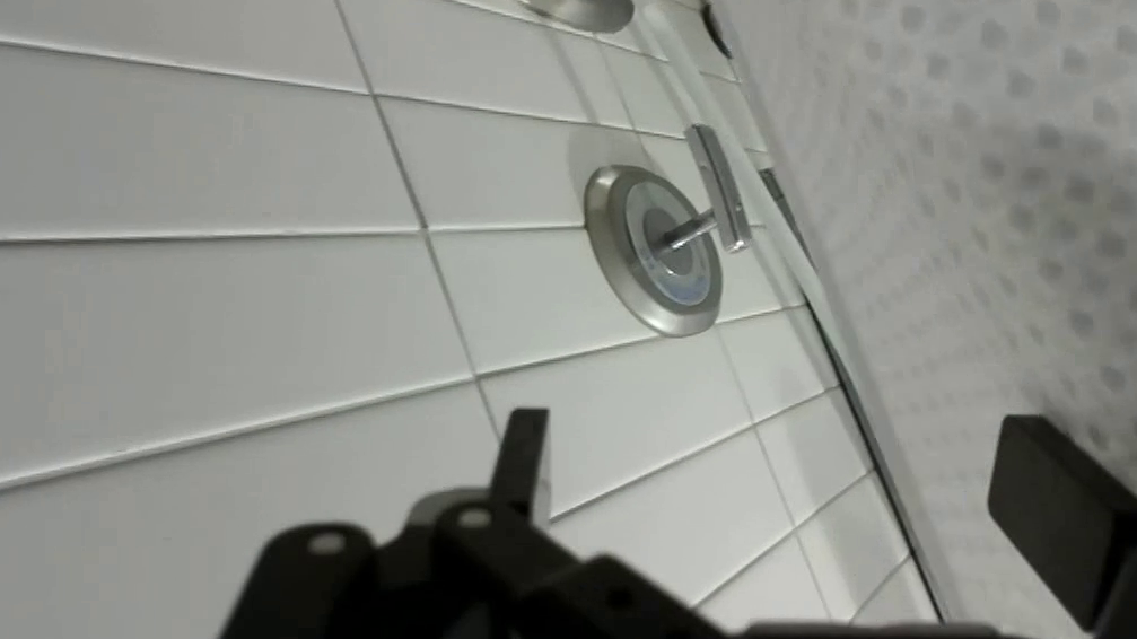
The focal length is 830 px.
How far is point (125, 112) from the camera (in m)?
0.288
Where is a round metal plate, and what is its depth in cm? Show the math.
Location: (665, 285)
Opposite edges: (604, 167), (702, 330)
Size in the image = √((702 - 604)² + (330 - 167)²) = 190 px
Real size ≈ 11.6 cm
Distance = focal length · real size / size in the image = 830 · 11.6 / 190 = 50.7 cm
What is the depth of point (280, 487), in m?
0.283
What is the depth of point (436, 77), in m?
0.424
